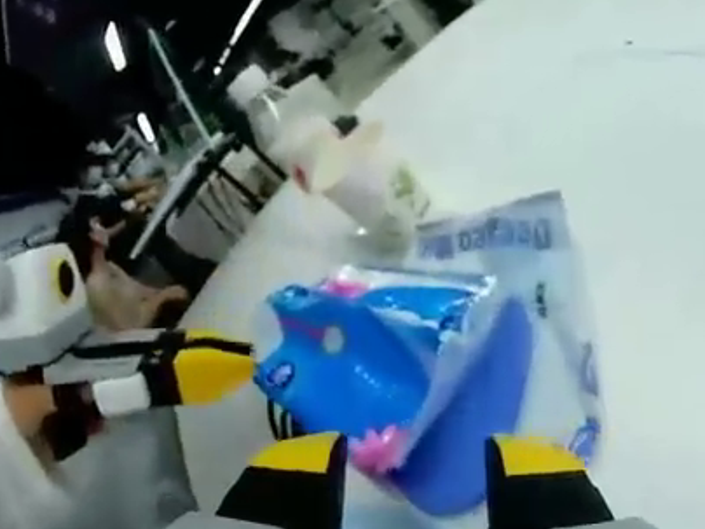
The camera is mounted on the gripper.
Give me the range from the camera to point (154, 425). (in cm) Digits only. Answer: 38.3
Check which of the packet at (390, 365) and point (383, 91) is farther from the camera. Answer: point (383, 91)
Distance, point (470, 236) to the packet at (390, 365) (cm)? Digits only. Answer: 9.1
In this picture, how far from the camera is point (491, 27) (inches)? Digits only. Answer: 20.7
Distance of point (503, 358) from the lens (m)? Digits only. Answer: 0.150
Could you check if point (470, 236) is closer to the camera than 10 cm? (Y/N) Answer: N
